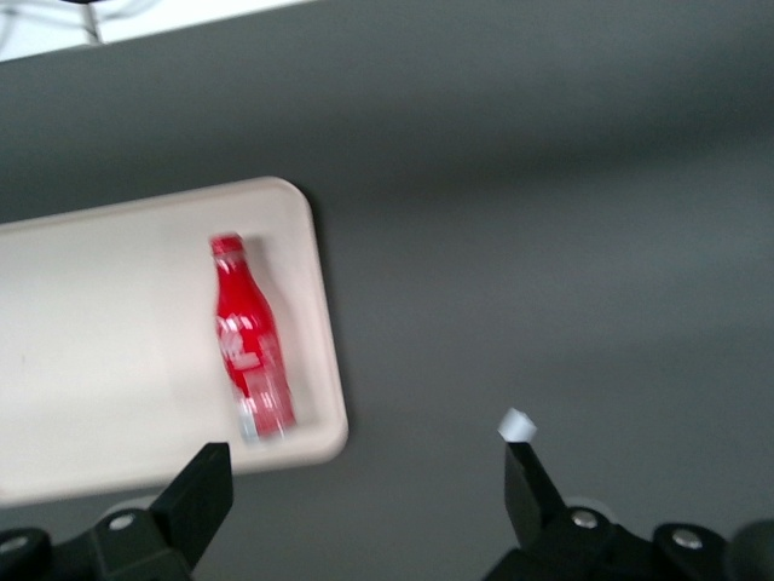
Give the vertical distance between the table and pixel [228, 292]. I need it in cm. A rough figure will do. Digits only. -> 4
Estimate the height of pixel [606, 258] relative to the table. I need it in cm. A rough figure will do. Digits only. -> 0
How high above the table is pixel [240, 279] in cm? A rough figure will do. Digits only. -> 4
